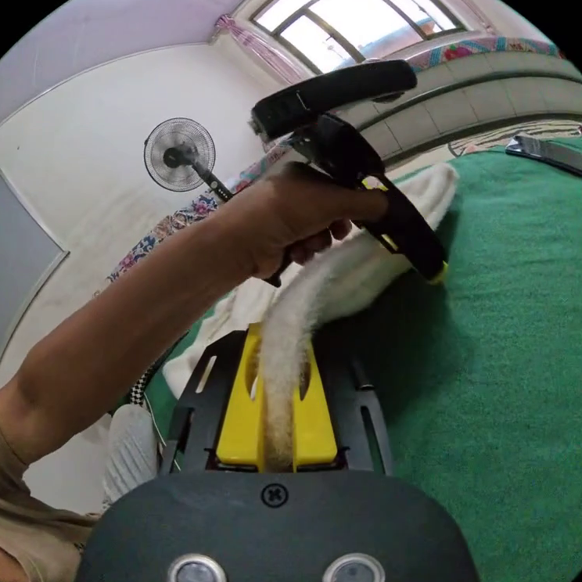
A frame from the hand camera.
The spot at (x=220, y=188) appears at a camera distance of 1474 millimetres.
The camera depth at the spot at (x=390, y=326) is 234 millimetres.
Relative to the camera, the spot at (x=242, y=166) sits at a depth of 2261 millimetres.
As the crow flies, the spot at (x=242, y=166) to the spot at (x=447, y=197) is 2459 millimetres.
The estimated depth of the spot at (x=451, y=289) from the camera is 219 millimetres.
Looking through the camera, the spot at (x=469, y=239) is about 247 millimetres away.
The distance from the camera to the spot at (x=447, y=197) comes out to 294 millimetres.
